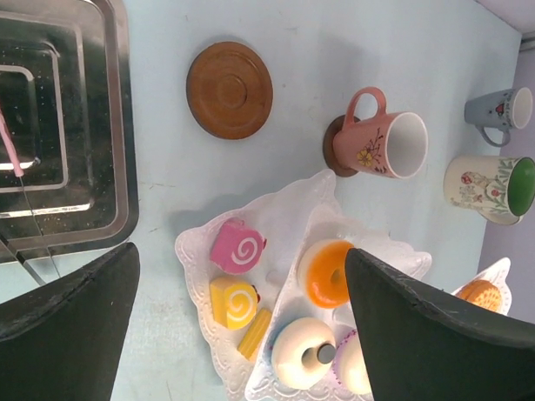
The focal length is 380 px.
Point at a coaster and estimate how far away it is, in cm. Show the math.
Pixel: (228, 78)
Endpoints: (230, 42), (230, 138)
Size in the image = 138 - 42 = 96 px
Physical size ~ 10.9 cm
Depth = focal length * physical size / size in the image = 380 * 10.9 / 96 = 43.1 cm
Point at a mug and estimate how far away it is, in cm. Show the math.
Pixel: (499, 110)
Endpoints: (494, 92), (507, 142)
Size in the image = sqrt((507 - 494)**2 + (142 - 92)**2) = 52 px
Physical size ~ 9.4 cm
Depth = focal length * physical size / size in the image = 380 * 9.4 / 52 = 68.7 cm
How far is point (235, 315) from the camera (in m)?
0.446
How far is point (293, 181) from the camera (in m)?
0.510
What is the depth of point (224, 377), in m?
0.486
